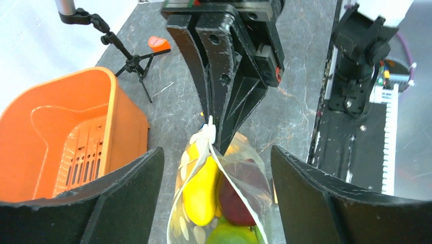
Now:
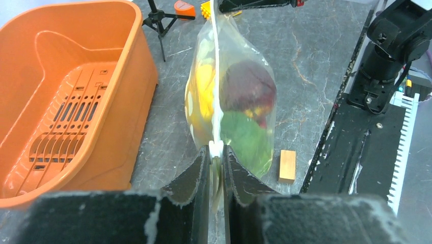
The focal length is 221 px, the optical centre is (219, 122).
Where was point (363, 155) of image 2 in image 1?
[352, 162]
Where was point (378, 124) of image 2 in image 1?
[361, 127]
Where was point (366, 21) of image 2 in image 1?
[334, 14]
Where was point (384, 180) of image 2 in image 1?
[375, 183]
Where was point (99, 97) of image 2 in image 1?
[100, 153]
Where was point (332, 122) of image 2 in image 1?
[318, 132]
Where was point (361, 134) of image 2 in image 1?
[347, 140]
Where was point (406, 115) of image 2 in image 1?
[387, 111]
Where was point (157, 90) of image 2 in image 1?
[150, 134]
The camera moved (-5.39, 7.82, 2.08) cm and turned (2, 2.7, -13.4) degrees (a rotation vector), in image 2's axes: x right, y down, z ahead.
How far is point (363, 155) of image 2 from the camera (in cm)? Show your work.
Match in image 1: (352, 162)
Lens distortion: small
With the camera's turn undone = (352, 162) rotated by (-2, -2.7, 13.4) degrees = (326, 197)
Parallax in y = 197 - 155 = 42 px
Pixels from centre = 197 - 122 = 75 px
Depth = (focal length * move down - pixels from centre * move ahead) / parallax = (221 * 7.82 - 75 * 2.08) / 42 = (1728.22 - 156) / 42 = 1572.22 / 42 = 37.4 cm
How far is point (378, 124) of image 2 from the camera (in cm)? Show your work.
Match in image 1: (361, 127)
Lens distortion: small
With the camera's turn undone = (361, 127) rotated by (-2, -2.7, 13.4) degrees = (342, 165)
Parallax in y = 165 - 124 = 41 px
Pixels from centre = 165 - 122 = 43 px
Depth = (focal length * move down - pixels from centre * move ahead) / parallax = (221 * 7.82 - 43 * 2.08) / 41 = (1728.22 - 89.44) / 41 = 1638.78 / 41 = 40.0 cm
